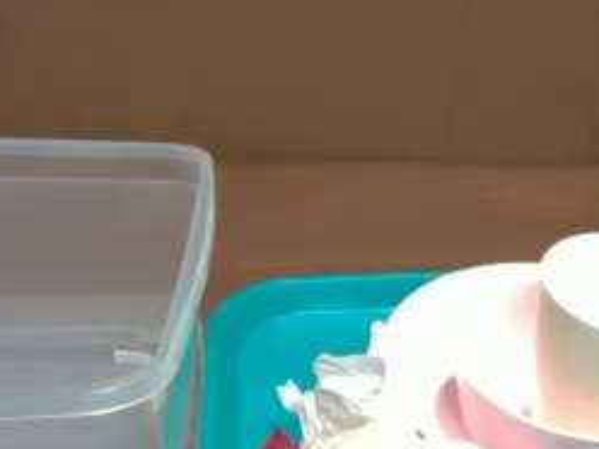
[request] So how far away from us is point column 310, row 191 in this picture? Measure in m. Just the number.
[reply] 0.577
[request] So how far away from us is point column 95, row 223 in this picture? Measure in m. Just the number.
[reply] 0.379
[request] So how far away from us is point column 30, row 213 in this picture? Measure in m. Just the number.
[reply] 0.379
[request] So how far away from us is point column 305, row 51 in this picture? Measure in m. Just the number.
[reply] 0.587
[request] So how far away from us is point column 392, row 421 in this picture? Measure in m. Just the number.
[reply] 0.292
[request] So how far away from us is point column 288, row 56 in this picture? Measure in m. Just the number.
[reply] 0.589
